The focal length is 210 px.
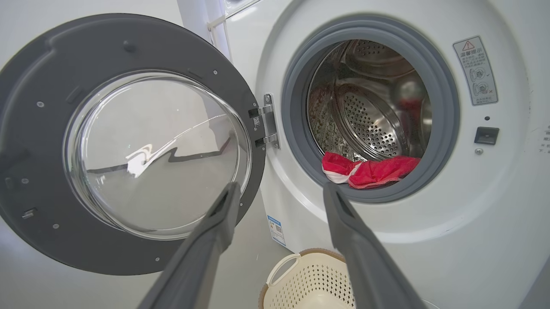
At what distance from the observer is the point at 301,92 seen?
0.481 meters

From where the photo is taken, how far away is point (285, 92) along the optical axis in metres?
0.460

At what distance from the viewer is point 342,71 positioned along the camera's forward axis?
685 millimetres

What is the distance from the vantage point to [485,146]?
0.835 feet

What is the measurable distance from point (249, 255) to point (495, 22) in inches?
30.54

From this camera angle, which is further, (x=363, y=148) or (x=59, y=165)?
(x=363, y=148)

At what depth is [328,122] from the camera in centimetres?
73.1

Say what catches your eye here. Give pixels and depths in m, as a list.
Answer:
- grey warning sticker (476, 71): 0.236 m
- washing machine (430, 240): 0.332 m
- blue sticker (275, 229): 0.693 m

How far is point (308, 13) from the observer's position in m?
0.355

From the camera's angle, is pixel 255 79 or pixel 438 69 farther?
pixel 255 79

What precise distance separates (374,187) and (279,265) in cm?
27.0

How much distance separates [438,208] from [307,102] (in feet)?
1.117

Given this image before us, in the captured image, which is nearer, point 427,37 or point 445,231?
point 427,37

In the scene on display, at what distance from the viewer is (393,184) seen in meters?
0.365

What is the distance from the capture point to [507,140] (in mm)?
236

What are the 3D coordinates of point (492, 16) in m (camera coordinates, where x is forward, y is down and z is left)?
(0.202, -0.141, -0.229)

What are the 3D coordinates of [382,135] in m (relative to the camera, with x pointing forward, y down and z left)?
(0.693, -0.052, -0.363)

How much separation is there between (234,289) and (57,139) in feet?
1.847
